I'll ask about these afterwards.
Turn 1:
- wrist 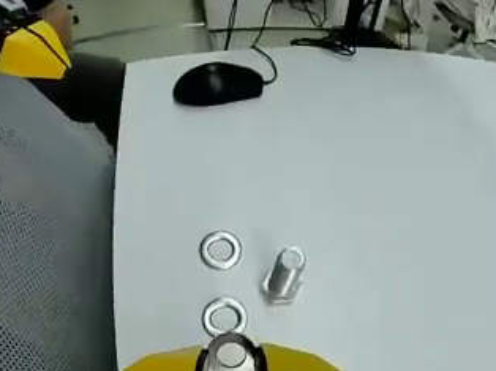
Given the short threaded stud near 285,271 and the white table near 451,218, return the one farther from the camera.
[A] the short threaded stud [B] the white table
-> [B]
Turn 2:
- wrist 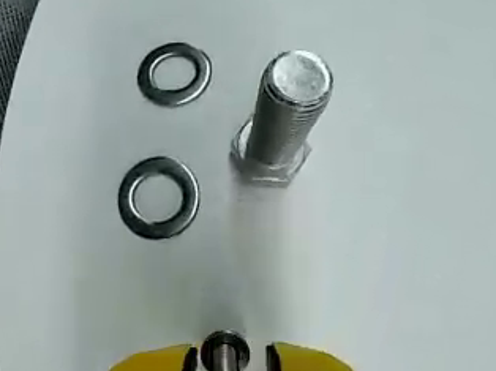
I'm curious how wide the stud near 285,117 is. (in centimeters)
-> 1.8 centimetres.
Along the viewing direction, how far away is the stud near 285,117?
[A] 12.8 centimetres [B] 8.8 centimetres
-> [B]
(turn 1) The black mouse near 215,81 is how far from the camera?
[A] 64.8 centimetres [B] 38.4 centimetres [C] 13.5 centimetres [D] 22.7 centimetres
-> [B]
